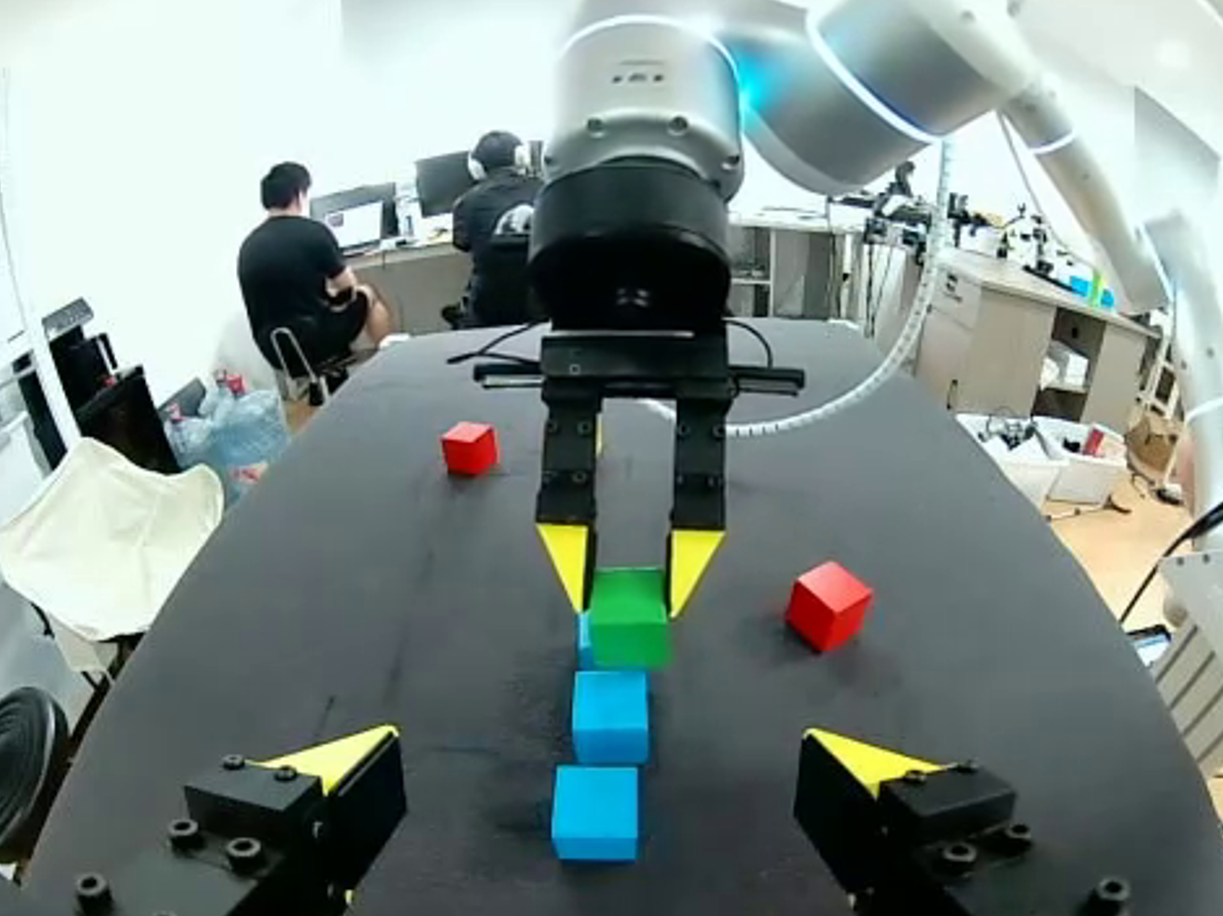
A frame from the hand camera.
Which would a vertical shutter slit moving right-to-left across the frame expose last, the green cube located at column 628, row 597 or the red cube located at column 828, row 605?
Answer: the green cube
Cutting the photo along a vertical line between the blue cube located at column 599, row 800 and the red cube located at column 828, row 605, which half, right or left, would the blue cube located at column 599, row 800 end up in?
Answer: left
